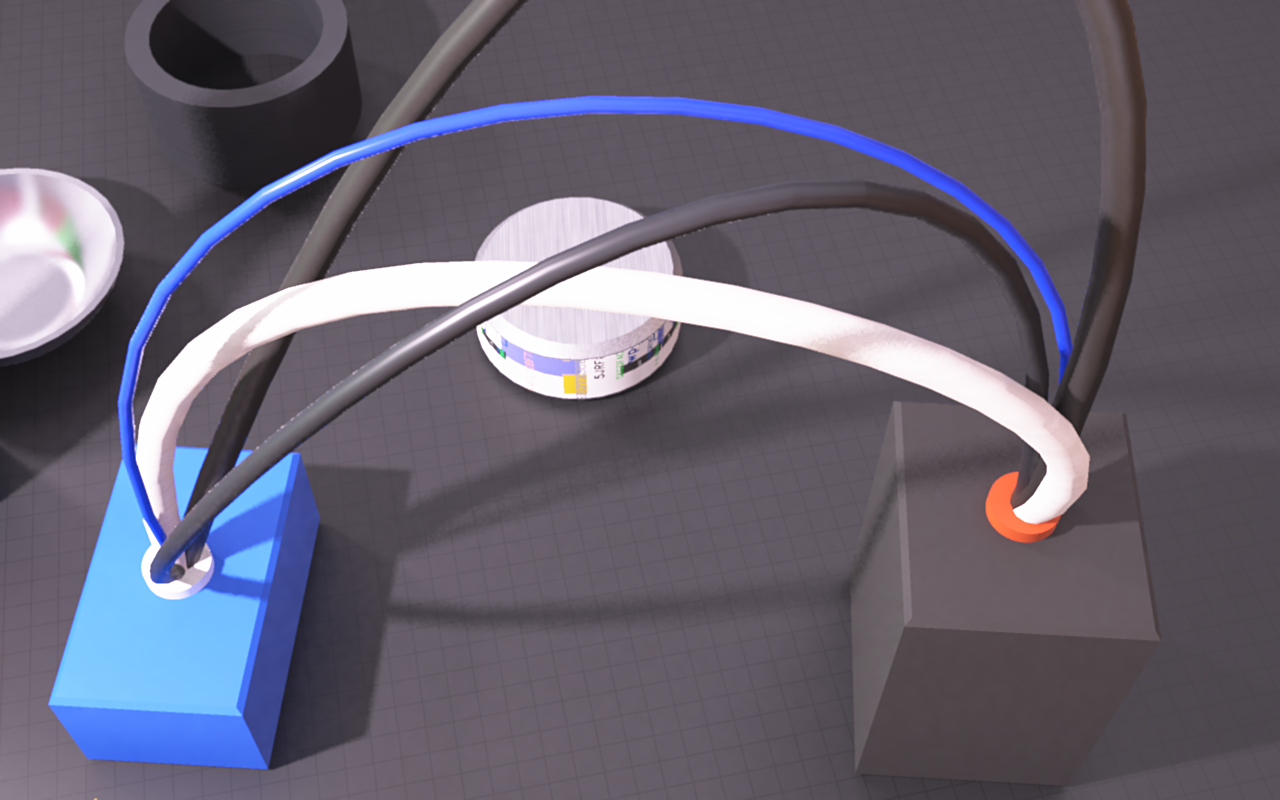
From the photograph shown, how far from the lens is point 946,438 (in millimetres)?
474

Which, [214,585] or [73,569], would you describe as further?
[73,569]

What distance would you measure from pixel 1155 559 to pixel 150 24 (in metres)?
0.479

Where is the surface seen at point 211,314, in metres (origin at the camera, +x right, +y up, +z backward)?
(-0.180, 0.036, -0.644)

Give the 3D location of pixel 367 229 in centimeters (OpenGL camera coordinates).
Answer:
(-12.0, 7.5, -67.3)

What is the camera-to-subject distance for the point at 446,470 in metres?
0.600

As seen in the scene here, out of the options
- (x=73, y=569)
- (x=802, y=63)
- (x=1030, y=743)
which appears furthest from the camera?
(x=802, y=63)

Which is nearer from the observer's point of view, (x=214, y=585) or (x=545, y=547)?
(x=214, y=585)

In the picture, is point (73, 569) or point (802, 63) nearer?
point (73, 569)

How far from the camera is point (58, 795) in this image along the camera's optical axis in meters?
0.522

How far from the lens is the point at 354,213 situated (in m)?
0.425

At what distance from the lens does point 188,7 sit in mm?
698

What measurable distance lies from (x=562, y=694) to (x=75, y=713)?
163 millimetres

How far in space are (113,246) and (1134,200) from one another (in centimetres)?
43.5

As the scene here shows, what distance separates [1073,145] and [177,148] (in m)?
0.406

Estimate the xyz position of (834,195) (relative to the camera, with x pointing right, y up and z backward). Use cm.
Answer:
(4.0, 4.2, -31.4)

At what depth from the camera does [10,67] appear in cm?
72.9

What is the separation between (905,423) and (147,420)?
0.230 meters

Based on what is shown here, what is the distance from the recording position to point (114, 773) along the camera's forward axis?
0.527 m

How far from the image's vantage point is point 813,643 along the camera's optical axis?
1.834 ft

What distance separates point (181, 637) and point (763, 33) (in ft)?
1.357

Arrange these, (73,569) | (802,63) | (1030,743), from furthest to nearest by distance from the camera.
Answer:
(802,63)
(73,569)
(1030,743)

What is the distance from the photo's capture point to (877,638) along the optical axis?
0.492 meters
